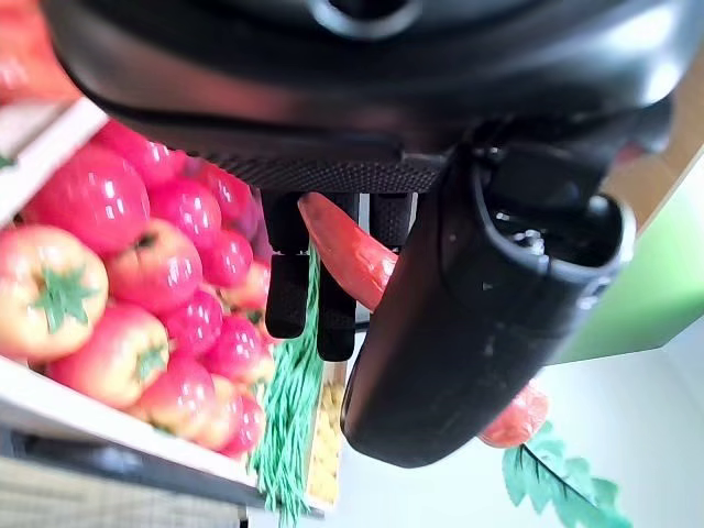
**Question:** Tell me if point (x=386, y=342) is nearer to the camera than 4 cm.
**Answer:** No.

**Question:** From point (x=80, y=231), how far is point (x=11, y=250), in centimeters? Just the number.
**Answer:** 4.2

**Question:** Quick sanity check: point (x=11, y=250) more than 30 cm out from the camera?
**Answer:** No.

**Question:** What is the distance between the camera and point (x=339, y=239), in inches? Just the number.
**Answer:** 4.6

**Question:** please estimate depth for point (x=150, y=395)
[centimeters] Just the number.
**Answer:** 24.5

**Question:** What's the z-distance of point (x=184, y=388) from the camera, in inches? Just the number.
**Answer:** 10.5

